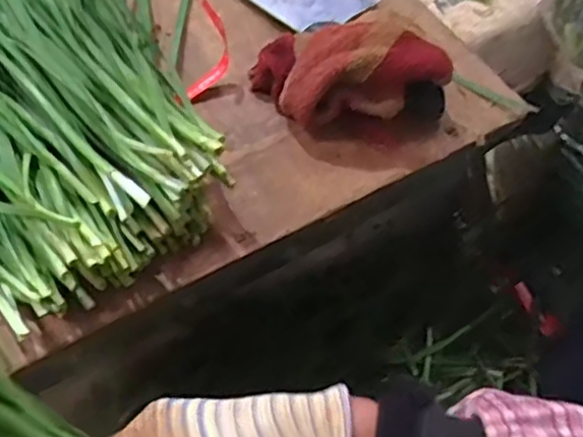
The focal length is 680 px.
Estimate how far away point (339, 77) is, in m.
0.44
